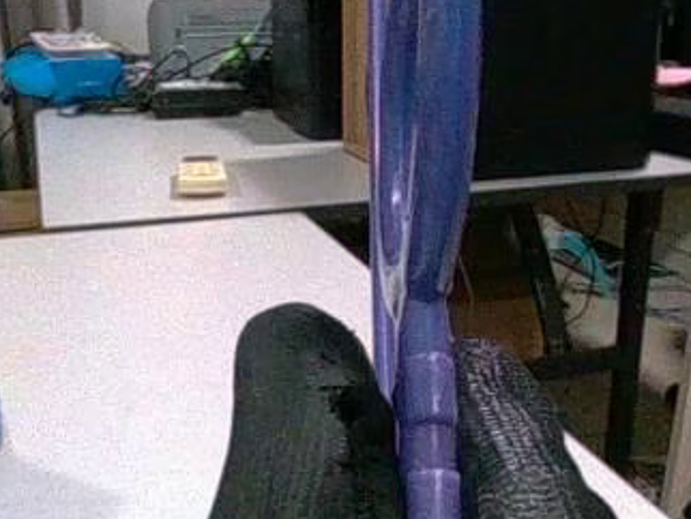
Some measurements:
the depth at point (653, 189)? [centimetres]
Approx. 91 centimetres
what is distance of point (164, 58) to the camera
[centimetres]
Approx. 150 centimetres
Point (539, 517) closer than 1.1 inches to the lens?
Nope
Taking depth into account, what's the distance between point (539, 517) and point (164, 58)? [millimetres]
Approx. 1513 millimetres
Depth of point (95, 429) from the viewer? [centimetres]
Approx. 39 centimetres
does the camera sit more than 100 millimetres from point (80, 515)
Yep
